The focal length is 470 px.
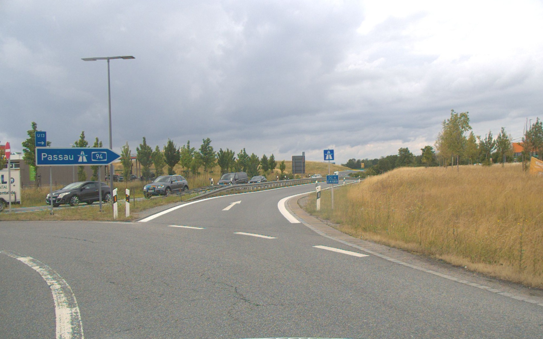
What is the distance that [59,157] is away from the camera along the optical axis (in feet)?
66.0

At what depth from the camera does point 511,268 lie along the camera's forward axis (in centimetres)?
664

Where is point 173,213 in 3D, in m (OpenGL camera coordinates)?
(-3.90, -1.68, -18.60)

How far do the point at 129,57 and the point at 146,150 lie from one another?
38095 millimetres

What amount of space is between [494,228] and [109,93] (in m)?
18.7

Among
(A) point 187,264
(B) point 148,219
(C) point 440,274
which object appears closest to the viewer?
(C) point 440,274

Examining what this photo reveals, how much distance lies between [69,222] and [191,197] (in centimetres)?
1233

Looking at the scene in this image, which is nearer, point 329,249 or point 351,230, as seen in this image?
point 329,249

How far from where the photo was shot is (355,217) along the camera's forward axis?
1481 centimetres

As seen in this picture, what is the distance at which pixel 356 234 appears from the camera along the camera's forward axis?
11256 millimetres

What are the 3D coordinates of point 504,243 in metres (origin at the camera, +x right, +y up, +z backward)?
(4.61, -1.39, -9.17)

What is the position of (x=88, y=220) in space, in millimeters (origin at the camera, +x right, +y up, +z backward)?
(-6685, -1777, -17099)

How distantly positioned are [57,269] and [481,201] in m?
11.6

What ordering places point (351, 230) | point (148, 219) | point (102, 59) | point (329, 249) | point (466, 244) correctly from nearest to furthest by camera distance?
1. point (466, 244)
2. point (329, 249)
3. point (351, 230)
4. point (148, 219)
5. point (102, 59)

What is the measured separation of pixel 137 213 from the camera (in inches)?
777

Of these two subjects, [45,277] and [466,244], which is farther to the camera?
[466,244]

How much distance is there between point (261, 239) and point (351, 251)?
8.14ft

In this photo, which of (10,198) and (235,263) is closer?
(235,263)

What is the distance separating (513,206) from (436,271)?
24.6 ft

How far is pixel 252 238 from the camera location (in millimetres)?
10833

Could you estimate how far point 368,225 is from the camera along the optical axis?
40.6ft

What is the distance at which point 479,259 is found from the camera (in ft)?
25.0

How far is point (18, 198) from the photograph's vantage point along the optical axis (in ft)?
82.6
